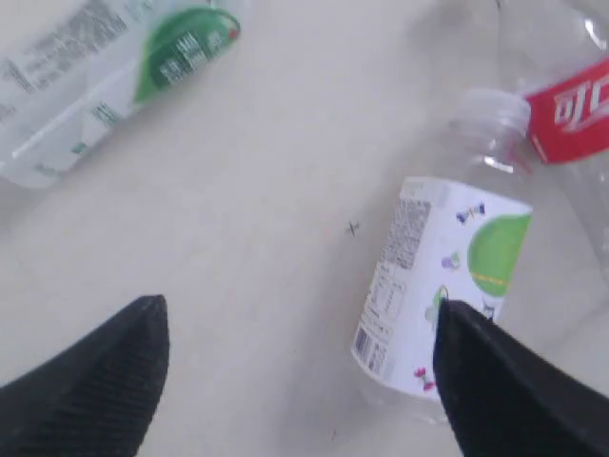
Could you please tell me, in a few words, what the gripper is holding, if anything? Nothing at the moment.
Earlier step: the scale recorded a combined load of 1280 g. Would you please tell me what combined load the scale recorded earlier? The scale recorded a combined load of 1280 g.
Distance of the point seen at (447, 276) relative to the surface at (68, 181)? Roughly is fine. Approximately 212 millimetres.
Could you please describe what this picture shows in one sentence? Clear plastic bottles with white-and-green or red labels lie on a pale surface, with two dark gripper fingers blurred at the bottom edge.
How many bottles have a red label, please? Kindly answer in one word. One
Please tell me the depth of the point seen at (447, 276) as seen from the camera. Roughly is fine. Approximately 235 millimetres.
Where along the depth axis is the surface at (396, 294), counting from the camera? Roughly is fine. Approximately 244 millimetres.
